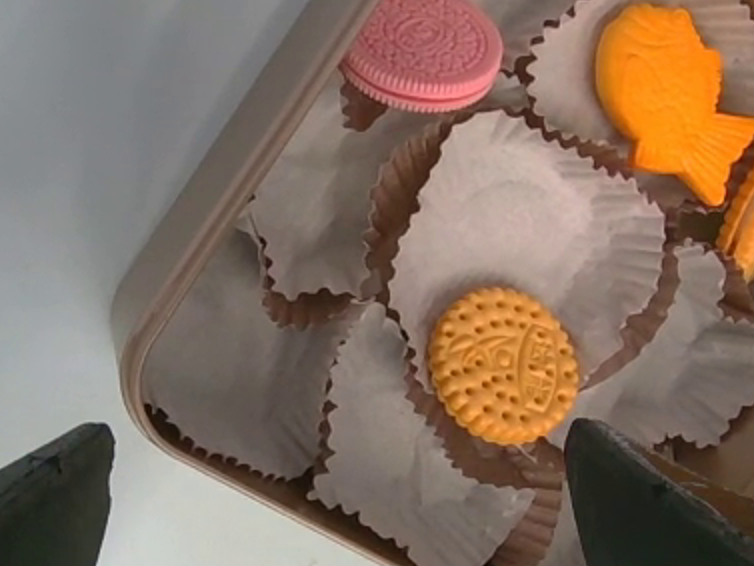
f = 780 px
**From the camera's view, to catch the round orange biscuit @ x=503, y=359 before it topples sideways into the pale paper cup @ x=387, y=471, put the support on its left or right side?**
Left

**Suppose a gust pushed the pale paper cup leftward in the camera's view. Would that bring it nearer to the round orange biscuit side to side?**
No

